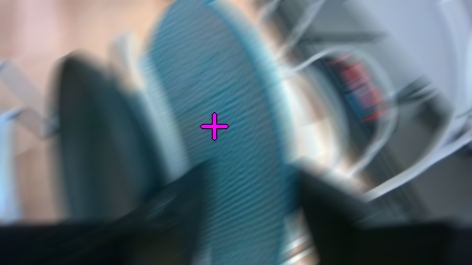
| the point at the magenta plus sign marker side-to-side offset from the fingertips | Left: 20 millimeters |
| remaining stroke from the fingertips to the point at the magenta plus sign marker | 7 millimeters |
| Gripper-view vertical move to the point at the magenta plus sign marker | Up |
